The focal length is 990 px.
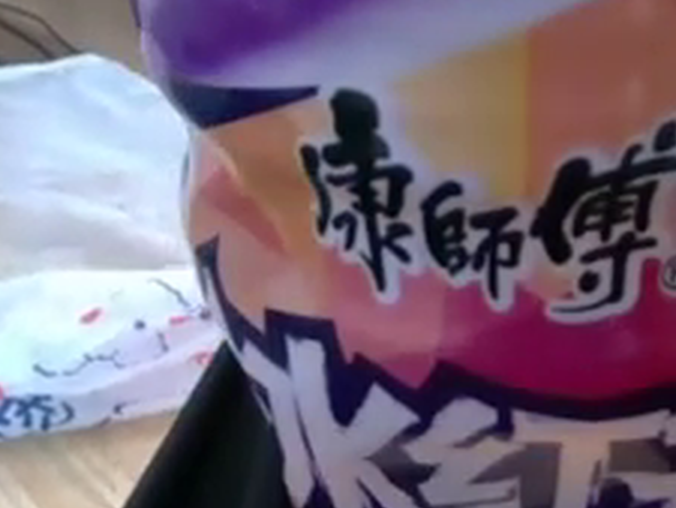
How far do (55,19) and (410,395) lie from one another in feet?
3.588

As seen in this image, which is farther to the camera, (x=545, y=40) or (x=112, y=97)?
(x=112, y=97)

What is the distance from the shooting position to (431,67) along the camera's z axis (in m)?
0.062

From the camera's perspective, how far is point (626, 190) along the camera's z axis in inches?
2.52

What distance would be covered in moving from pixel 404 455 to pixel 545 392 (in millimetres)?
14

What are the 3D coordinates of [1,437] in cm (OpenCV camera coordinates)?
(-14.3, 8.0, 43.5)

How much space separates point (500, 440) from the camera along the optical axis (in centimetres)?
7.6

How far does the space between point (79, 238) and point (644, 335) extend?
0.579 meters

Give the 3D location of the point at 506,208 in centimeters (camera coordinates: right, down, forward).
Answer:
(1.1, -0.3, 6.5)

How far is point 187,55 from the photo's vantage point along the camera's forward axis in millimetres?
69

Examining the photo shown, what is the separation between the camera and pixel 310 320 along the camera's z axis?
0.076 m

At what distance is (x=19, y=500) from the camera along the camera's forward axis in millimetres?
402

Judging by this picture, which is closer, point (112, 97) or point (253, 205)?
point (253, 205)

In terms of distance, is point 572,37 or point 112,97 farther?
point 112,97

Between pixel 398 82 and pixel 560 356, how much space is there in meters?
0.023

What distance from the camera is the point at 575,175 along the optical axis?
6.3cm

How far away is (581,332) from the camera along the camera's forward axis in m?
0.069

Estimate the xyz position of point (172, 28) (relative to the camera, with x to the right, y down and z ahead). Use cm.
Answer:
(-1.1, -1.5, 6.9)

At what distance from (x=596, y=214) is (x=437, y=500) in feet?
0.098

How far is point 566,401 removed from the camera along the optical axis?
7.3 cm
